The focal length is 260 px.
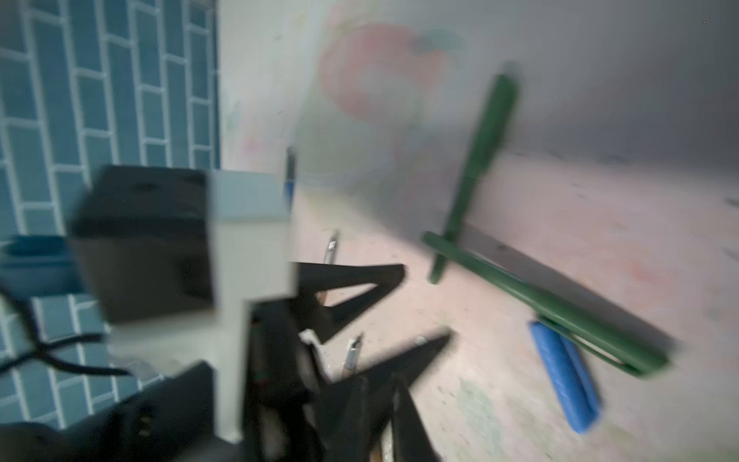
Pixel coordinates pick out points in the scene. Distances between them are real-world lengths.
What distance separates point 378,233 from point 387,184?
0.045 metres

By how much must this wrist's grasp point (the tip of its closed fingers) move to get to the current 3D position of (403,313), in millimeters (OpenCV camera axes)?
(26, 12, 150)

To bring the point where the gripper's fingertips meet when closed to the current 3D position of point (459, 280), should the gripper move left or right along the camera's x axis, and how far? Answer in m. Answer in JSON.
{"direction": "right", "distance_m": 0.065}

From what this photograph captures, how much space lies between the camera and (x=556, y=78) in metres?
0.144

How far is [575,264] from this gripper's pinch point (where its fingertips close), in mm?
130

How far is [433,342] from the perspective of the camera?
141mm

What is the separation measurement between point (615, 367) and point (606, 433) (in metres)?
0.038

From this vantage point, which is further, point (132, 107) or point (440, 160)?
point (132, 107)

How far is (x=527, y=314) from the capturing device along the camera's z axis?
16.7 centimetres

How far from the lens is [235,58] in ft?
1.564

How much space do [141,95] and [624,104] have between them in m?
0.715

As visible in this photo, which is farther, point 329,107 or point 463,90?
point 329,107

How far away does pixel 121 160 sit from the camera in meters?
0.505

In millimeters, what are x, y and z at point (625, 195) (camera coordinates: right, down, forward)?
(124, -22, 129)

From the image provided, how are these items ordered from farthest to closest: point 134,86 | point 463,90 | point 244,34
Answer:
point 134,86 → point 244,34 → point 463,90

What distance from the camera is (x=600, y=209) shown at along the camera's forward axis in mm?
136

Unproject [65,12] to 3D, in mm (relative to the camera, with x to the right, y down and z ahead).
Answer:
(-500, -346, 422)

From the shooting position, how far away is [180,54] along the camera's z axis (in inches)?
20.74

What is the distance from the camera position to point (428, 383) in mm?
232

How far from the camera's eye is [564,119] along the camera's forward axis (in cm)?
14.3

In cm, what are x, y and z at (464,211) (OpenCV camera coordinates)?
(6.2, -2.0, 18.3)

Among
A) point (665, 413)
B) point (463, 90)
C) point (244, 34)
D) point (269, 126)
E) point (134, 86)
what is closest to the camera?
point (665, 413)

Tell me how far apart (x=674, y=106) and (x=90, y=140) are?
750 millimetres

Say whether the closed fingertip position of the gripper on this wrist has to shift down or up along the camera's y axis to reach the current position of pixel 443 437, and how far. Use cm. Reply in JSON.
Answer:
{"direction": "down", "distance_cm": 10.9}

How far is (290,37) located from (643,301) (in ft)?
1.375

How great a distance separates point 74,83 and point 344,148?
1.743ft
